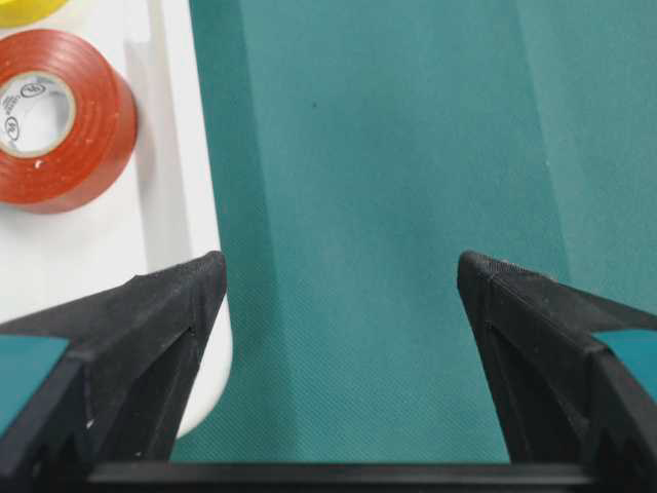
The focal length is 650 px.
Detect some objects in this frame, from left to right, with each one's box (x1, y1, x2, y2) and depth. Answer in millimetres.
- red electrical tape roll: [0, 30, 137, 213]; 260 mm
- white plastic tray: [0, 0, 232, 435]; 270 mm

